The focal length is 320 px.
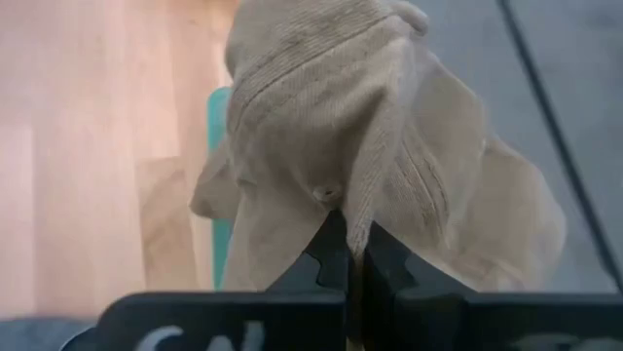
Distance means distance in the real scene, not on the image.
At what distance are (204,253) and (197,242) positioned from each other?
14 mm

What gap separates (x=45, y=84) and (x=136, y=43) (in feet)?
0.331

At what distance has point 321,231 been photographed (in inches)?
3.35

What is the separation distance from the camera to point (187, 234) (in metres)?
0.318

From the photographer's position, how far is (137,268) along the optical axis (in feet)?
0.991

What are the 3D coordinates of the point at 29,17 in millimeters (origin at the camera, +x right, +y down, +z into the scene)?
(-303, -169, 339)

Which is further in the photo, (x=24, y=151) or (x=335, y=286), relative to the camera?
(x=24, y=151)

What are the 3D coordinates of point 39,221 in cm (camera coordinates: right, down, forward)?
(-25.6, 4.5, 29.6)

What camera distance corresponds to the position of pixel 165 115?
1.124ft

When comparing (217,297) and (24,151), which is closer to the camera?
(217,297)

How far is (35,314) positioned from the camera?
278 millimetres

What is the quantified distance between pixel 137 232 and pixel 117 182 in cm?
5.5

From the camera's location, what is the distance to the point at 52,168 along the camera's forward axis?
309 millimetres

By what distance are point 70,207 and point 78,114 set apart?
3.80 inches

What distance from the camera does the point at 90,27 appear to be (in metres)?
0.350

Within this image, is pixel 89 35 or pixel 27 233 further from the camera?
pixel 89 35

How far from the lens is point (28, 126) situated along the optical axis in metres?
0.314

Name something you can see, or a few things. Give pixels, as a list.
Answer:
- tan hat (350, 146)
